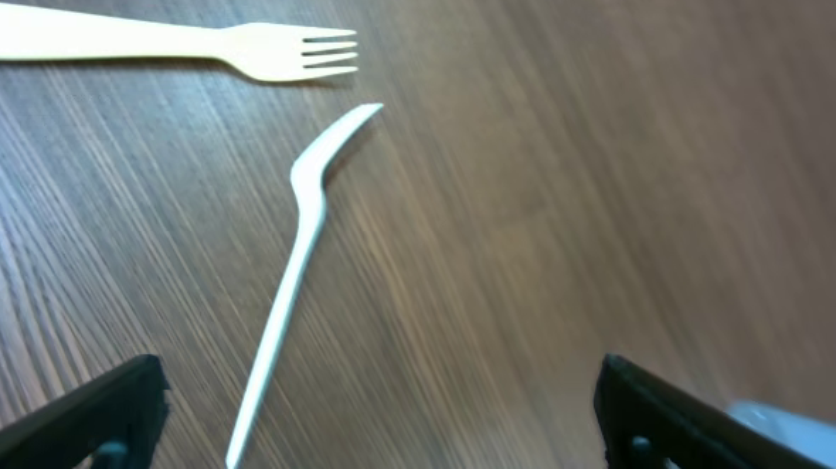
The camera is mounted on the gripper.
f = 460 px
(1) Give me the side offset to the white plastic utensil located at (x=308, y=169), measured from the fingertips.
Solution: 3.4 cm left
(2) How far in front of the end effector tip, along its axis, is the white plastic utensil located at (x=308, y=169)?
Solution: 12.6 cm
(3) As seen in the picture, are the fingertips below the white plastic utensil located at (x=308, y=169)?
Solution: yes
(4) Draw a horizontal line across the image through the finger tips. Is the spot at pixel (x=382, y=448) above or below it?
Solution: below
